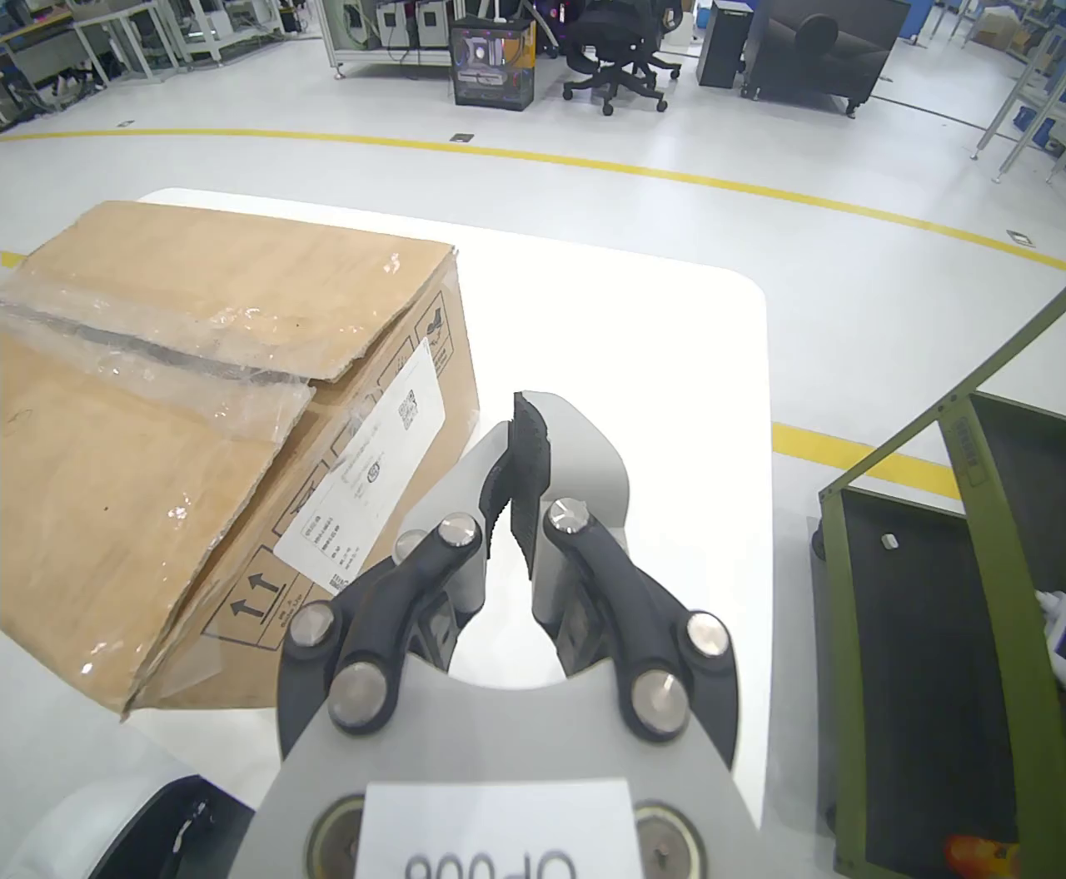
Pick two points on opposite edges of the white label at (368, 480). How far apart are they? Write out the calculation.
True size ≈ 12.8 cm
Opposite edges: (305, 575), (437, 378)
Size in the image = sqrt((437 - 305)^2 + (575 - 378)^2) = 237 px
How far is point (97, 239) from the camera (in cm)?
25.1
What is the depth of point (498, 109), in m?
2.43
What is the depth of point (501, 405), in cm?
37.0
